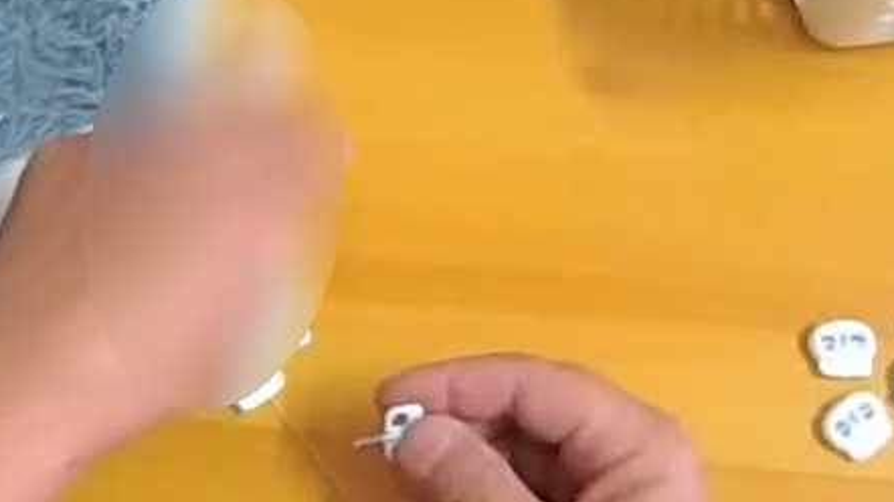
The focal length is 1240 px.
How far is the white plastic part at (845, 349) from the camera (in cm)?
43.0
